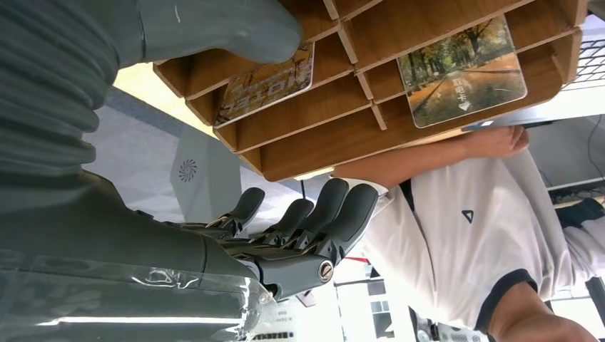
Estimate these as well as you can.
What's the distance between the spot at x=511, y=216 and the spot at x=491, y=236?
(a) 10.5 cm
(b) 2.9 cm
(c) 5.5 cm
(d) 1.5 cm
(c) 5.5 cm
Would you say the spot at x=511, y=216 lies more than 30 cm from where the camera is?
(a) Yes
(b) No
(a) Yes
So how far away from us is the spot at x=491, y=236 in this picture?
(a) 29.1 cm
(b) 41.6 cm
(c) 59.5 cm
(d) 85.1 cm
(c) 59.5 cm
